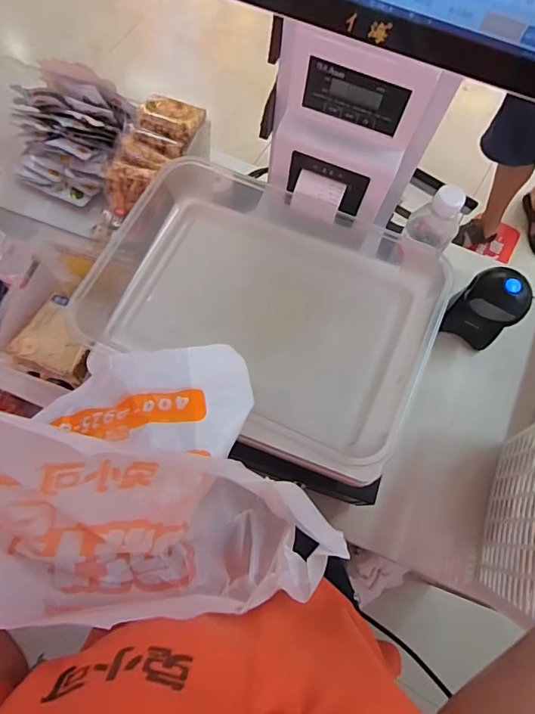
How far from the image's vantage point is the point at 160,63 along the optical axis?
174.5 centimetres

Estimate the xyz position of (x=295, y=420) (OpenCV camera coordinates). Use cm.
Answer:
(2.9, 6.7, 49.0)

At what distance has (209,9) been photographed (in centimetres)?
165.4

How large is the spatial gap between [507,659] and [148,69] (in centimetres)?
202.8

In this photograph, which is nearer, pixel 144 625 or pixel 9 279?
pixel 144 625

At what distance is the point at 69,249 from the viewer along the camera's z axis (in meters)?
0.685

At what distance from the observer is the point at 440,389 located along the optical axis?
723 millimetres

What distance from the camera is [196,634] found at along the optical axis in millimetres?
298

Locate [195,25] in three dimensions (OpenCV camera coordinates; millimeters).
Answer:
(-261, -1199, 1687)

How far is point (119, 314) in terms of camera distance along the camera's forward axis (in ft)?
1.748

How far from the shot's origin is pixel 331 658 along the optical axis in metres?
0.322

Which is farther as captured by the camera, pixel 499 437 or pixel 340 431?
pixel 499 437

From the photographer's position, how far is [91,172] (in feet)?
2.463

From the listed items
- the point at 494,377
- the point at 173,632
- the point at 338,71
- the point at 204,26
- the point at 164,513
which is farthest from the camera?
the point at 204,26

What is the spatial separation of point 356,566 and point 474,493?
20.1 cm

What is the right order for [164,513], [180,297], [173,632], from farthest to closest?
1. [180,297]
2. [164,513]
3. [173,632]

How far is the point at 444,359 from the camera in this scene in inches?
29.24

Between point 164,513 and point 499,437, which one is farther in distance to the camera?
point 499,437

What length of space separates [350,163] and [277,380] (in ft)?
0.814

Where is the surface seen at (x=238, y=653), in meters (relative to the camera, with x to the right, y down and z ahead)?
(-0.018, 0.185, 0.291)

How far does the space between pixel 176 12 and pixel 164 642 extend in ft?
6.763

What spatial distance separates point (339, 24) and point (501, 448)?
0.580 metres

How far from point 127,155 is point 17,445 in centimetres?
49.6
